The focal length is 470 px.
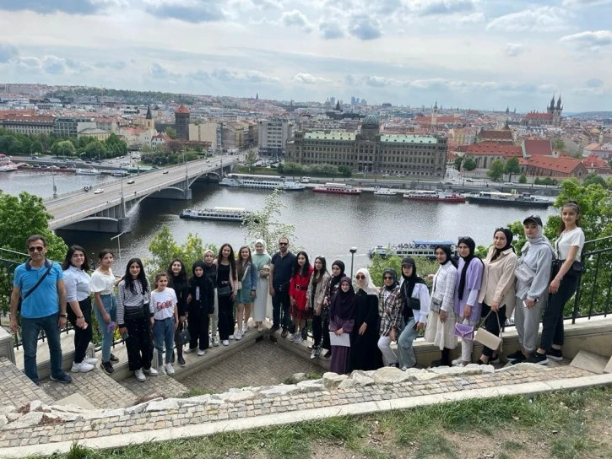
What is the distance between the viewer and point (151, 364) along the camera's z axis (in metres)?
5.07

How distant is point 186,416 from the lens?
10.6 feet

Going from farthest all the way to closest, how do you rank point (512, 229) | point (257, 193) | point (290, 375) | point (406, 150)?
point (406, 150) → point (257, 193) → point (512, 229) → point (290, 375)

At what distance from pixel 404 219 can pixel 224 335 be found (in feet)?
119

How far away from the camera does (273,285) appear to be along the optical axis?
5.82 metres

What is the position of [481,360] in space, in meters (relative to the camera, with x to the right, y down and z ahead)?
(1.68, 1.25, 4.52)

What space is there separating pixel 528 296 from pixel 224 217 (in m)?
34.7

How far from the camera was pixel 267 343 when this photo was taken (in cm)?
634

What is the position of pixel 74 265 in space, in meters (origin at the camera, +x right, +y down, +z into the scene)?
(-2.19, 0.34, 4.47)

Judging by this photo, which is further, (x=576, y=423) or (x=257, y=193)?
(x=257, y=193)

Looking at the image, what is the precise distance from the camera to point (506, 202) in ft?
163

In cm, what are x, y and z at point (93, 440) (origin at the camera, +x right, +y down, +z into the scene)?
(-133, 131, 295)

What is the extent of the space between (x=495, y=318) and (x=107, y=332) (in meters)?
3.75

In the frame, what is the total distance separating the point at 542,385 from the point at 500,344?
82 cm

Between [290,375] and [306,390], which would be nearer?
[306,390]

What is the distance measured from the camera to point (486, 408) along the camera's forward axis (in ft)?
10.7

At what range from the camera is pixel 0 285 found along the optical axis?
1304 centimetres

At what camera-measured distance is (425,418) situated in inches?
125

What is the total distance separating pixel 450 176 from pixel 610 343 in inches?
2751

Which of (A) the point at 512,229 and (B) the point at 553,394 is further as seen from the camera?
(A) the point at 512,229

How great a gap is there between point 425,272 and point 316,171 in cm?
4921

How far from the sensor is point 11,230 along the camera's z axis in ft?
48.7

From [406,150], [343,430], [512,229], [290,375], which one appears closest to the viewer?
[343,430]
